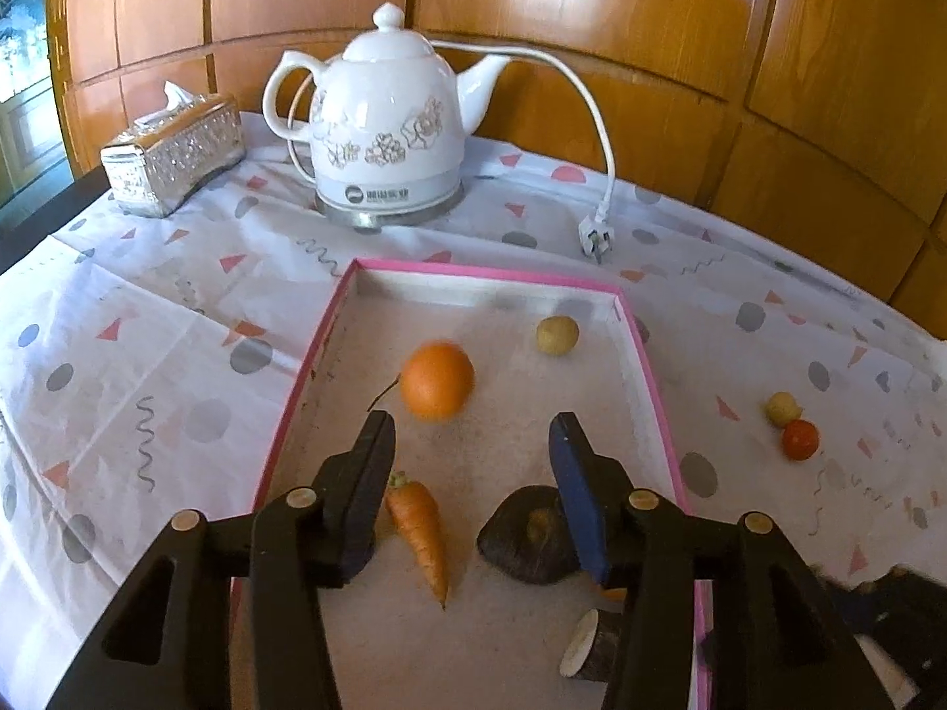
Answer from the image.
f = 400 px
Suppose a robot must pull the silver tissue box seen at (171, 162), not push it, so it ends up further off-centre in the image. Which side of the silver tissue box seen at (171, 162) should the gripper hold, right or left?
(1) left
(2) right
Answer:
(1)
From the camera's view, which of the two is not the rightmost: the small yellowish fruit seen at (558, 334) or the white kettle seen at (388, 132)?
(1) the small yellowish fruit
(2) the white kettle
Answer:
(2)
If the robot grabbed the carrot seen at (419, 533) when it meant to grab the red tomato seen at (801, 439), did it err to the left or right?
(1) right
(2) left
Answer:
(2)
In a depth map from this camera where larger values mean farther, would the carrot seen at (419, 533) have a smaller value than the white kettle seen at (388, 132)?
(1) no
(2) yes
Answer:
(2)
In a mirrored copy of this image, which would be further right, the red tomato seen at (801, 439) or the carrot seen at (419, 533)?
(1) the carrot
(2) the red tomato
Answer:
(1)
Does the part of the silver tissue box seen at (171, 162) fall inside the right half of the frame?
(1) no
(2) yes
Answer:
(1)
